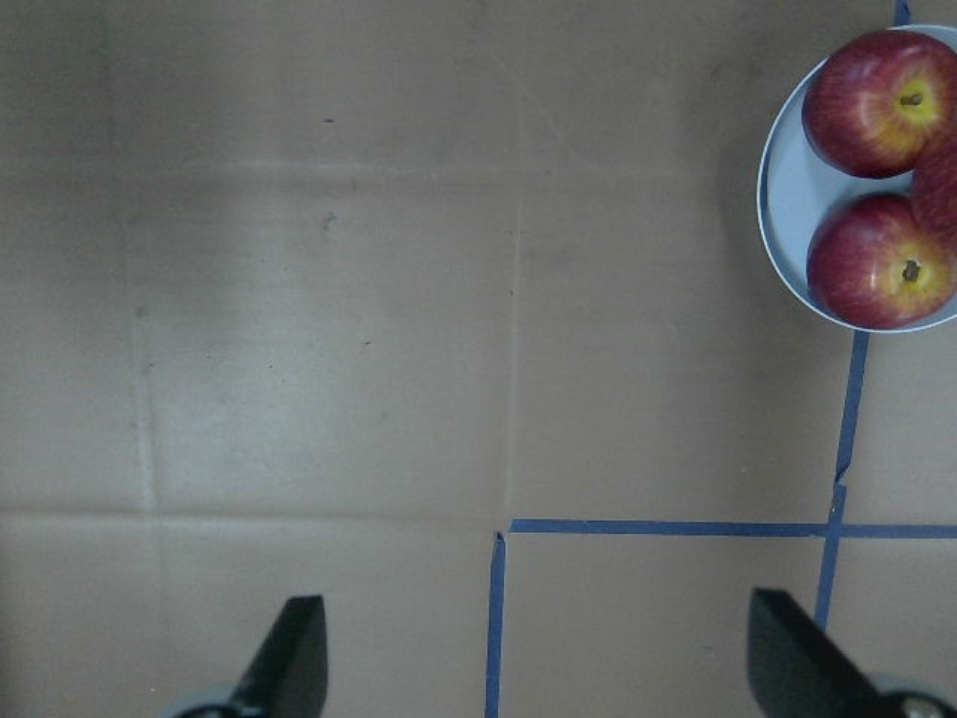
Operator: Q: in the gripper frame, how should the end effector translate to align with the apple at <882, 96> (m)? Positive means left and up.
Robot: -0.197, +0.175
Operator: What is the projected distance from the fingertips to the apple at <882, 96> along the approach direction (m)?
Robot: 0.224
